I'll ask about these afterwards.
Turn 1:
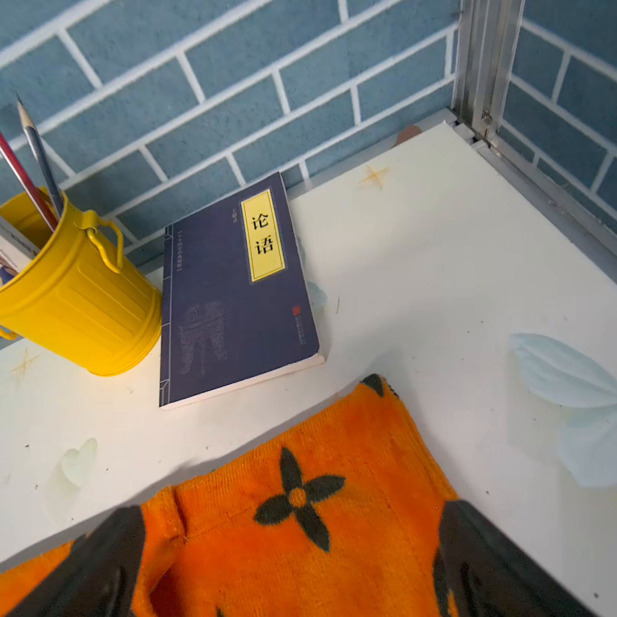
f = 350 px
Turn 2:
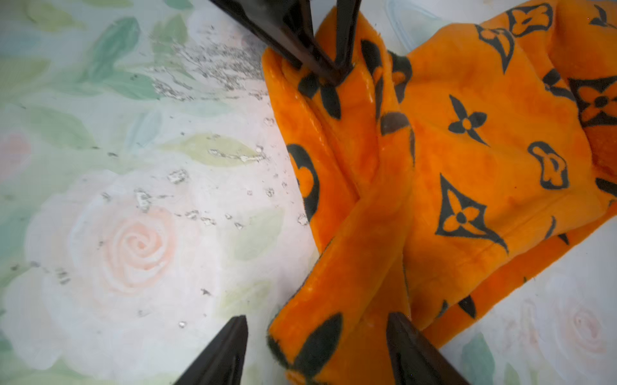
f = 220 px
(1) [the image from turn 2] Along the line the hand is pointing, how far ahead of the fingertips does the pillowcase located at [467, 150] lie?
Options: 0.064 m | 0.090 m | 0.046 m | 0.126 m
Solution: 0.126 m
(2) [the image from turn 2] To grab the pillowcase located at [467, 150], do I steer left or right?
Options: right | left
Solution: right
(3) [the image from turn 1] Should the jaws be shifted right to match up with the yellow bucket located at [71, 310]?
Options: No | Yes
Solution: No
